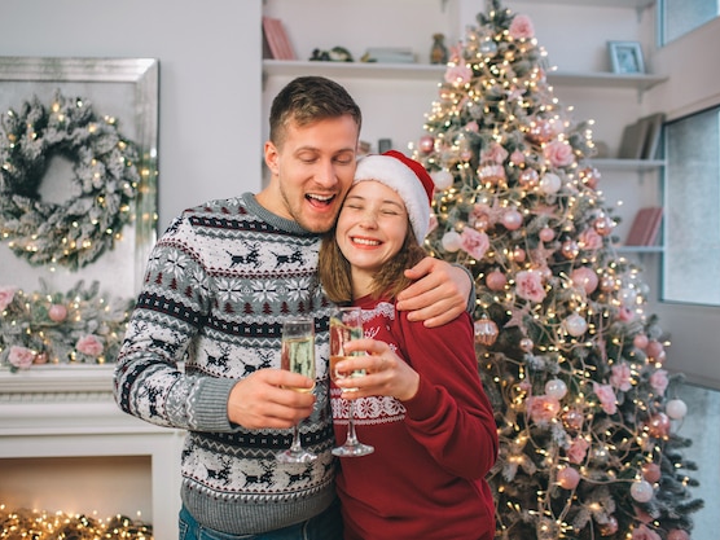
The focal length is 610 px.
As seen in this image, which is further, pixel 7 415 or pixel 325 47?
pixel 325 47

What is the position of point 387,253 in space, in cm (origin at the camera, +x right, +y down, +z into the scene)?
(6, -4, 144)

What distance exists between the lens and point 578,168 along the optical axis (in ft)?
9.58

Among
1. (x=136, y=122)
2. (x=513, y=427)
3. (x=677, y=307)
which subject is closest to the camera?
(x=513, y=427)

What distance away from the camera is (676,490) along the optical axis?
9.33ft

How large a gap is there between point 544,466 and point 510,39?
196 centimetres

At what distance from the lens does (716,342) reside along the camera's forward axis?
378 cm

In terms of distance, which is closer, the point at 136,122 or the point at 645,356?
the point at 645,356

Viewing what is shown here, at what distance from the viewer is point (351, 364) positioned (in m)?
1.10

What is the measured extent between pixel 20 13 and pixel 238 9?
1.21m

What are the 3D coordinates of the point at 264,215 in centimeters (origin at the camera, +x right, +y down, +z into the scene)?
(-22, -13, 142)

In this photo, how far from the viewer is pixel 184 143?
345cm

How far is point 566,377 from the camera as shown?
104 inches

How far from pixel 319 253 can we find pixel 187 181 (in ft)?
7.32

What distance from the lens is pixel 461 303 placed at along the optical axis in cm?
138

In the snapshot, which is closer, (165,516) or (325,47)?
(165,516)

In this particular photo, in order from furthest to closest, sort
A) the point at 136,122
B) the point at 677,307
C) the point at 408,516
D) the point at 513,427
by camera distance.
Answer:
the point at 677,307 → the point at 136,122 → the point at 513,427 → the point at 408,516

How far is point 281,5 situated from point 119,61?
3.66 feet

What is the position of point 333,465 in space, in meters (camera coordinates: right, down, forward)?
(-0.06, 0.45, 1.41)

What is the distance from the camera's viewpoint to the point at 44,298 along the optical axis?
9.54 ft

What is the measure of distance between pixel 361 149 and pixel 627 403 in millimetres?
1980

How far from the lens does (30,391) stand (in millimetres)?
2784

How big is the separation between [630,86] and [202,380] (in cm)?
419
